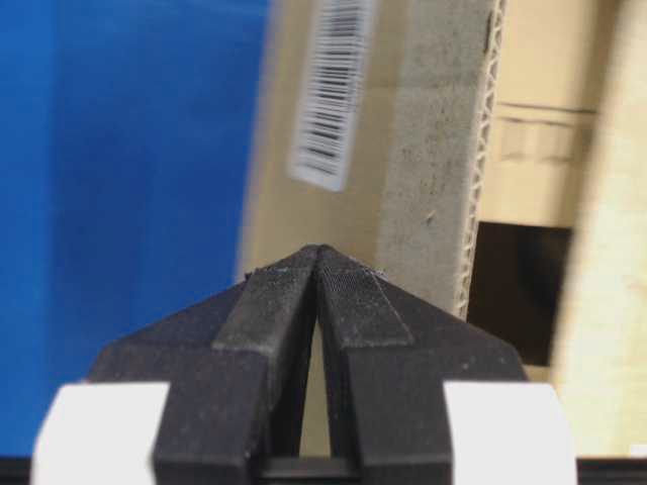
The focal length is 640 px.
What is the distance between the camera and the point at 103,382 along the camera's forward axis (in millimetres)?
71

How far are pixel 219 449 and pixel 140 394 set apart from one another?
1.2cm

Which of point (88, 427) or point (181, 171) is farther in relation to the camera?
point (181, 171)

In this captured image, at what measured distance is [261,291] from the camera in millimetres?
108

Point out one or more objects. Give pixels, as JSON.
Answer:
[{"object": "barcode label", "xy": [333, 96]}]

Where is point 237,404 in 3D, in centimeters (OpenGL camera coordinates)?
(-0.8, -1.8, -6.8)

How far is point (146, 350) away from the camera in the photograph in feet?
0.252

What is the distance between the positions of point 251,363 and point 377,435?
0.018 m

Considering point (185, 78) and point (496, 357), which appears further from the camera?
point (185, 78)

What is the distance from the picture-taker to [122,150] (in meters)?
0.257

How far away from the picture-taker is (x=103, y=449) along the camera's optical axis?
0.063 meters

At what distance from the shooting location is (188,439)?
63 mm

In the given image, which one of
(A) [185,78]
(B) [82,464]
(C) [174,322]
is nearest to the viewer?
(B) [82,464]

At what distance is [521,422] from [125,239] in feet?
0.720

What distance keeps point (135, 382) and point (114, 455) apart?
0.033 ft

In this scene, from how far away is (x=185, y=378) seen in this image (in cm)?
7.2

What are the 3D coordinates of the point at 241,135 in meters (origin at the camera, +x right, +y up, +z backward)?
(-0.028, 0.041, -0.257)

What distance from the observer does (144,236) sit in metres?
0.262
